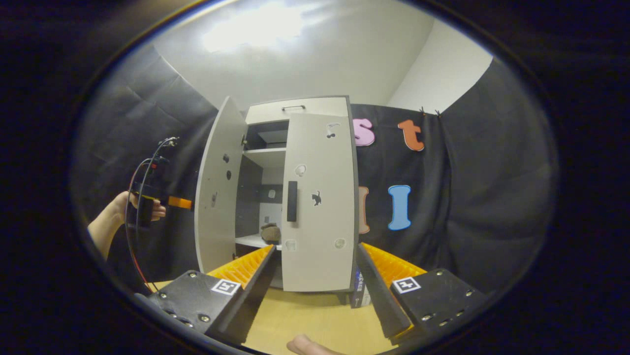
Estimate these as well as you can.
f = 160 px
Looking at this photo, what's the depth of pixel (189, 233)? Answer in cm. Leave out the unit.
68.2
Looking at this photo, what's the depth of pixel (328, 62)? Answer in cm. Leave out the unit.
139.4
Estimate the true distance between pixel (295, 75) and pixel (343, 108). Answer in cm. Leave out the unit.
157.9
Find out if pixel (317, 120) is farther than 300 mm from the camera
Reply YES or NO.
YES
